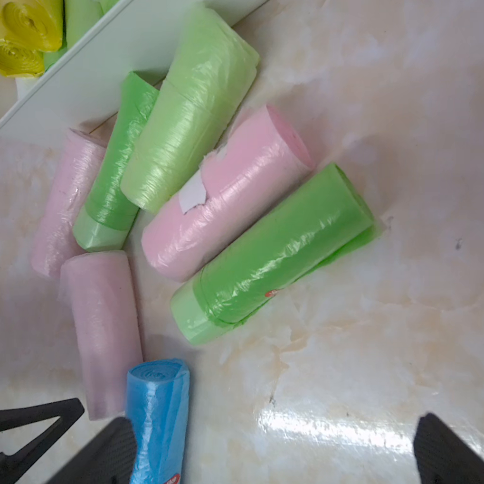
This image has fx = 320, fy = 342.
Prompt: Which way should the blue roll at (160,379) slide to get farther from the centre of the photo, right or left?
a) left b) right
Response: a) left

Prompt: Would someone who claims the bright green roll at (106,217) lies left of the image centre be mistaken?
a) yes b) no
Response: b) no

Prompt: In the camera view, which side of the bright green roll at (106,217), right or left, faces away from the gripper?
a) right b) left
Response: b) left

